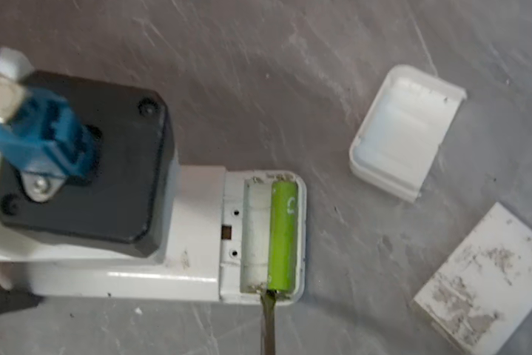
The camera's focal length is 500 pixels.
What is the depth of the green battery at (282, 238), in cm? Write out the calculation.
True size ≈ 4.7 cm
Edges: (280, 296), (286, 179)
Size in the image = sqrt((286 - 280)^2 + (296 - 179)^2) = 117 px
Depth = focal length * true size / size in the image = 500 * 4.7 / 117 = 20.1 cm
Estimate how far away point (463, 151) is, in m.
0.229
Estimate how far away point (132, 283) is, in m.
0.202
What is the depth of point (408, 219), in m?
0.222
